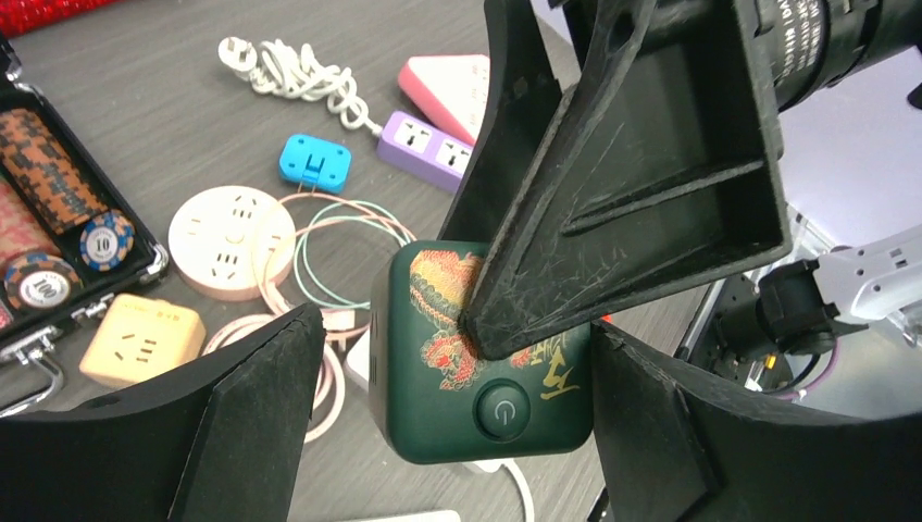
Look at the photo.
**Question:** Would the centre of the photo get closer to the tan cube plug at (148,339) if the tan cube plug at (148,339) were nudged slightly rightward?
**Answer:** yes

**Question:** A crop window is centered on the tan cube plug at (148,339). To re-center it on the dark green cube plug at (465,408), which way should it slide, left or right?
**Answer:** right

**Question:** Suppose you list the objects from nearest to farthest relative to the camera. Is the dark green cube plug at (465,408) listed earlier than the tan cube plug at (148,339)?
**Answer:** yes

